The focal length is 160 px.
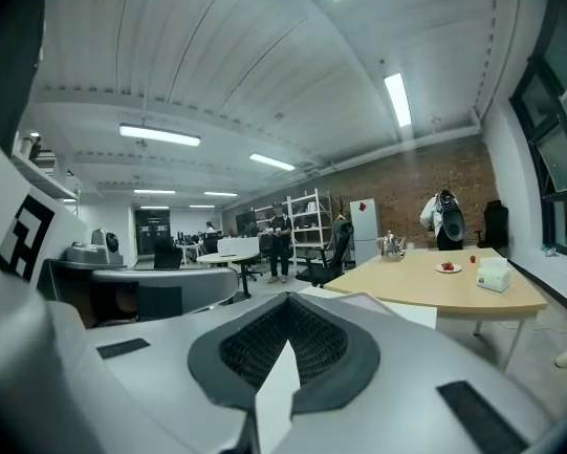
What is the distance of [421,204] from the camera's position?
255.7cm

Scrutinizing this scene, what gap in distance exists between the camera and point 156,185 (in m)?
4.265

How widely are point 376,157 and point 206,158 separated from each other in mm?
3901

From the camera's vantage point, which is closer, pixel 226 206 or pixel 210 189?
pixel 210 189

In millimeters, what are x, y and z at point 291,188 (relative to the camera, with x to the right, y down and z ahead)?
(273, -1281, 5105)

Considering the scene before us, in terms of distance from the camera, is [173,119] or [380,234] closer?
[173,119]

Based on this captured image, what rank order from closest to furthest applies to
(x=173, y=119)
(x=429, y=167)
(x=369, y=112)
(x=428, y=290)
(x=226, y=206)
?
1. (x=428, y=290)
2. (x=173, y=119)
3. (x=369, y=112)
4. (x=429, y=167)
5. (x=226, y=206)

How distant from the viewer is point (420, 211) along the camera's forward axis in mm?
2582

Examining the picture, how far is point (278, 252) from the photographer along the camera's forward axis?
3357 mm

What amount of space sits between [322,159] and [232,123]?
249.4 cm

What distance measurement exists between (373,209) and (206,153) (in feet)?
12.053

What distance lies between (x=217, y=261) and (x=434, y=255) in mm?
2356

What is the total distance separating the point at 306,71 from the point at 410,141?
2464 mm

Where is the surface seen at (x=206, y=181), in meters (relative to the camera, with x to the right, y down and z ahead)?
(-2.520, -1.453, 4.808)

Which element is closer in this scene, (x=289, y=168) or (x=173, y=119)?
(x=173, y=119)

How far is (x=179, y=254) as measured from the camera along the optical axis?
1437 mm

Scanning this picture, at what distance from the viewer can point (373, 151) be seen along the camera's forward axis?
2869 millimetres

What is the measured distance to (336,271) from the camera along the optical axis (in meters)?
1.820

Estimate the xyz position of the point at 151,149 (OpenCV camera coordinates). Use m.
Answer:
(-2.675, -1.509, 2.453)

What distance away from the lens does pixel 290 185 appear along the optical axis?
5.113 m

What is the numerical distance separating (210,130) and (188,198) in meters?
4.234

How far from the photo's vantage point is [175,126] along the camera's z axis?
199.5 centimetres

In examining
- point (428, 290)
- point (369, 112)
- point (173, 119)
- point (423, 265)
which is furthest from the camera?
point (369, 112)
